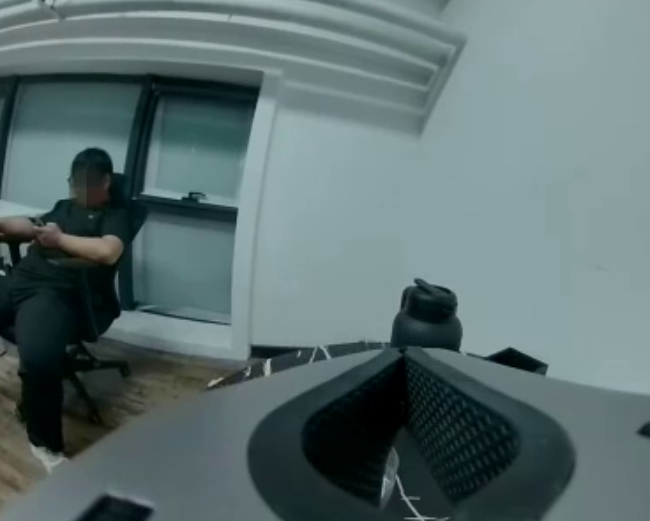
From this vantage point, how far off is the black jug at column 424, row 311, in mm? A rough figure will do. about 448 millimetres
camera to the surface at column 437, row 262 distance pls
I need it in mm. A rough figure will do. about 1169 millimetres
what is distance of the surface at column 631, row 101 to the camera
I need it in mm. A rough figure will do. about 254 millimetres
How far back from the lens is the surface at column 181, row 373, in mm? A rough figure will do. about 1536 millimetres
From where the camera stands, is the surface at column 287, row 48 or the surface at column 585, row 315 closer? the surface at column 585, row 315
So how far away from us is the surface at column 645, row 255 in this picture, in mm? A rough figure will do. about 277 millimetres
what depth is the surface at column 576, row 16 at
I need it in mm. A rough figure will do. about 323 millimetres
